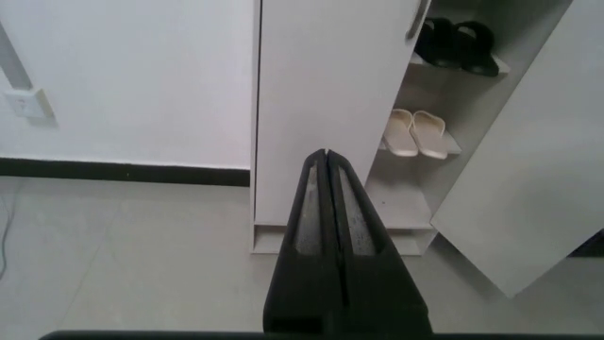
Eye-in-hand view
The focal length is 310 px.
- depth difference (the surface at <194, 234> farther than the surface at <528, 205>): 0.271 meters
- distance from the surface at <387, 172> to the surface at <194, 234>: 0.582 meters
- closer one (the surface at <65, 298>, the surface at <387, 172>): the surface at <65, 298>
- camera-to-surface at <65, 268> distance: 0.744 meters
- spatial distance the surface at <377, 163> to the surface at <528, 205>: 0.426 meters
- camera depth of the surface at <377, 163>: 0.948 meters
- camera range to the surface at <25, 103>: 0.743 meters
